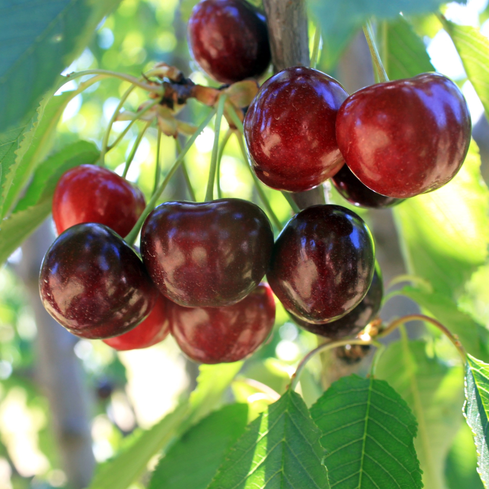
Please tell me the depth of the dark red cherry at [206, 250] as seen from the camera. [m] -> About 0.14 m.
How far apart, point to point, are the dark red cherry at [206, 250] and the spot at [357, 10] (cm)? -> About 5 cm.
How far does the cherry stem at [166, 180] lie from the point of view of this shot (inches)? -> About 6 in.
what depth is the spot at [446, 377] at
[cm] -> About 19 cm.
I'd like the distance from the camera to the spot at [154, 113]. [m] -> About 0.18 m.
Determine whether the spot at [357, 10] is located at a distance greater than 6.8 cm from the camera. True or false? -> True.
